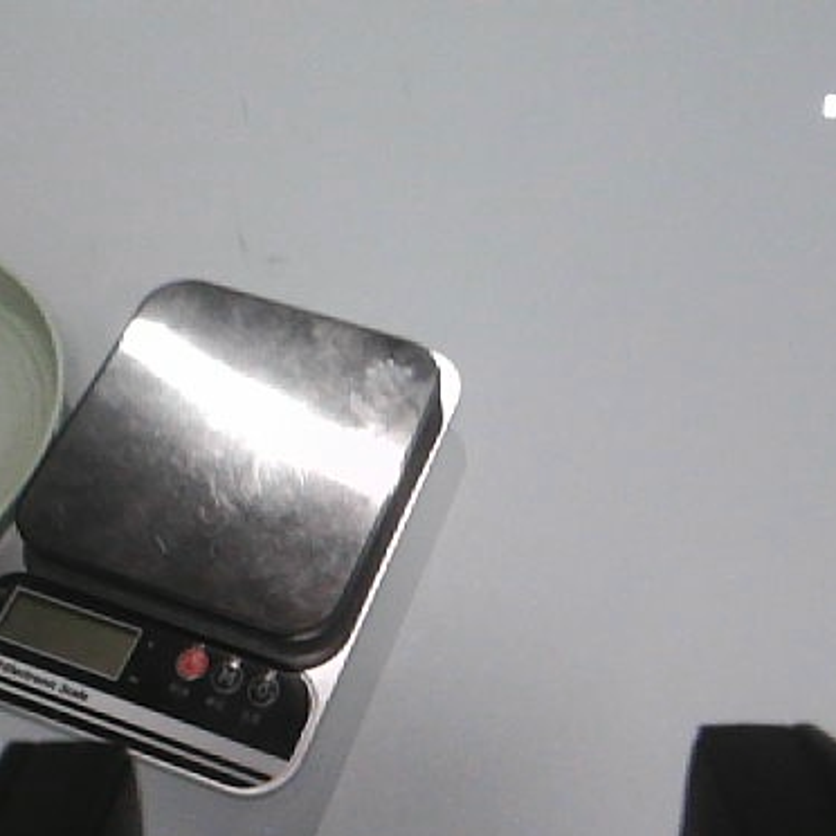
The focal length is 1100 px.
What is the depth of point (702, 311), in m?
0.516
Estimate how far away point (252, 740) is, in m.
0.393
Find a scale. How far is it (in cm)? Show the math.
Location: (210, 515)
Opposite edges: (46, 455), (372, 596)
Size in the image = √((372 − 46)² + (596 − 455)²) = 355 px
Actual size ≈ 14.2 cm
Distance from the camera = focal length × actual size ÷ size in the image = 1100 × 14.2 ÷ 355 = 44.0 cm
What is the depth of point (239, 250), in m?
0.545
